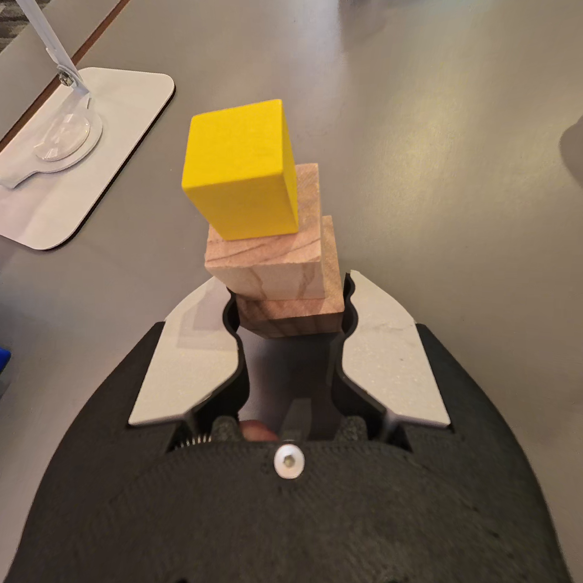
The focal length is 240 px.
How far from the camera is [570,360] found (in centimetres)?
12.9

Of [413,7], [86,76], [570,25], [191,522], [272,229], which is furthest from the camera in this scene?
[86,76]

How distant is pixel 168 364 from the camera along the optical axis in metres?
0.07

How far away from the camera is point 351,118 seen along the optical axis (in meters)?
0.21

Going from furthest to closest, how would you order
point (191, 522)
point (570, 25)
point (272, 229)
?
point (570, 25) → point (272, 229) → point (191, 522)

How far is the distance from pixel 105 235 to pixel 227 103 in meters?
0.17

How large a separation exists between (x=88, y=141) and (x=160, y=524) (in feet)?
1.10

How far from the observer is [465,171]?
17.6cm

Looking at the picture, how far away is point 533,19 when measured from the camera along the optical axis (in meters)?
0.21

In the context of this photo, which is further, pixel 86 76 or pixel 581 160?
pixel 86 76

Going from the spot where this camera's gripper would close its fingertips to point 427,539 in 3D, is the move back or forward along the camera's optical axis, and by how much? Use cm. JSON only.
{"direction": "back", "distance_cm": 10.3}

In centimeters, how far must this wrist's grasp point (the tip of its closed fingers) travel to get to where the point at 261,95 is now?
20.6

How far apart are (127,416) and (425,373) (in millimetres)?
81

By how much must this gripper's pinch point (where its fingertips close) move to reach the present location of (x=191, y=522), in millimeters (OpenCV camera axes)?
(-17, 49, -101)

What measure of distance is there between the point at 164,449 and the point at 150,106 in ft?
1.08

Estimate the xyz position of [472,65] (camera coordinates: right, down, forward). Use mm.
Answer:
(153, -191, 206)

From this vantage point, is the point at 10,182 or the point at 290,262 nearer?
the point at 290,262

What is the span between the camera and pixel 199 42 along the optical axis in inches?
11.32

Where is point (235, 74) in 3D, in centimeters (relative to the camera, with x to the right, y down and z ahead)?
(-5.9, -22.7, 25.7)

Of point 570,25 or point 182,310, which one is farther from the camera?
point 570,25

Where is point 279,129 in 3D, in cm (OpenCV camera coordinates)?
(-0.3, -3.9, 5.9)

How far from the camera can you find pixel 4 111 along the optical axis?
0.31m

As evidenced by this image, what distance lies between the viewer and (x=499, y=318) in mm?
141

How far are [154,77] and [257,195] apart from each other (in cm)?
33.4

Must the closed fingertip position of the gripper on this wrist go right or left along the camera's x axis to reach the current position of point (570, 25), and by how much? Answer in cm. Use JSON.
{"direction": "right", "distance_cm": 23.0}

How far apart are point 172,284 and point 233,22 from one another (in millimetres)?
330

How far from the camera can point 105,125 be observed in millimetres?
259
